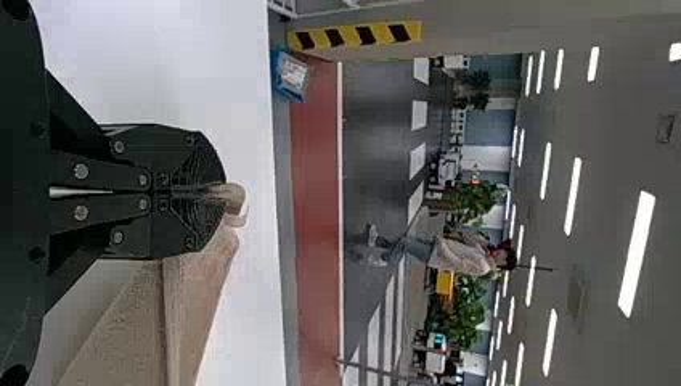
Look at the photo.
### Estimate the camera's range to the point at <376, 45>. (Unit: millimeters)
2033 millimeters

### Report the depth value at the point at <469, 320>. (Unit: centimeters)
1011.1 centimeters

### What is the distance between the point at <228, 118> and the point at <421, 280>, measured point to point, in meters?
9.021 meters

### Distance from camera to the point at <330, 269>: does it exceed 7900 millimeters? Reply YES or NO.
NO

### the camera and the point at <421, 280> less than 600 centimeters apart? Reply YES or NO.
NO

